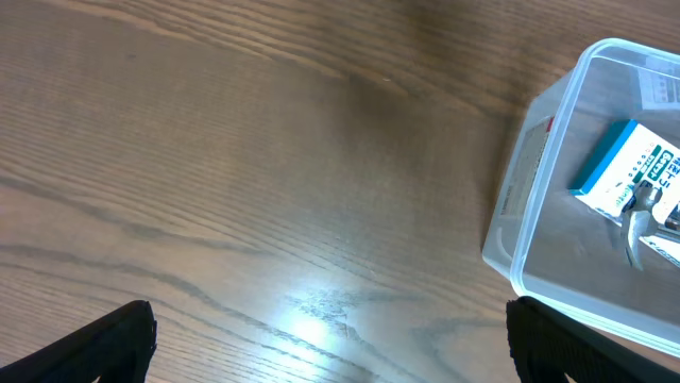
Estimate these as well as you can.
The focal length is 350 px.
1. Sideways distance, fingertips to the container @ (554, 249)? In metres, please.
right: 0.196 meters
2. What is the projected distance from the fingertips to the container along the approach direction? In metres, please.
0.192 meters
